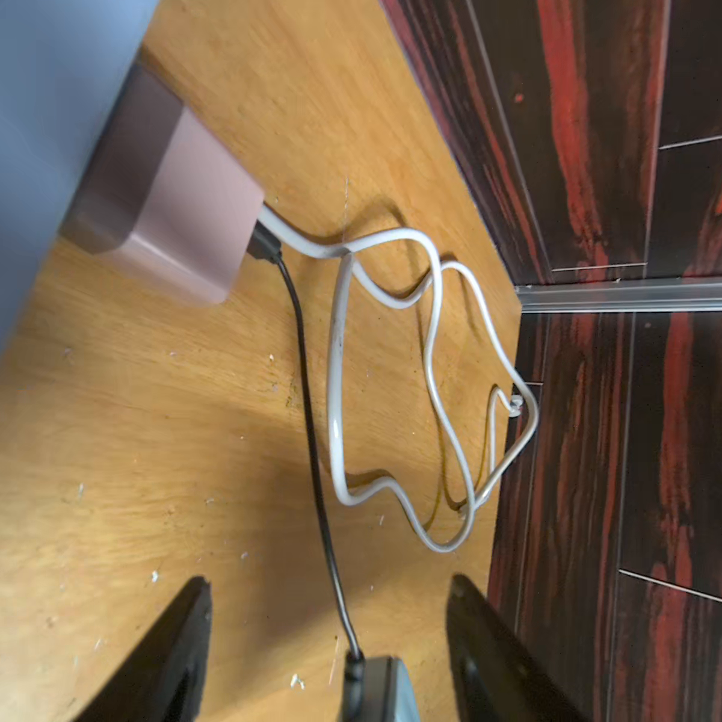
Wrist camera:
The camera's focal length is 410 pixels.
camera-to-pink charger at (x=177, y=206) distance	0.105 meters
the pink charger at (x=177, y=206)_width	0.047 meters
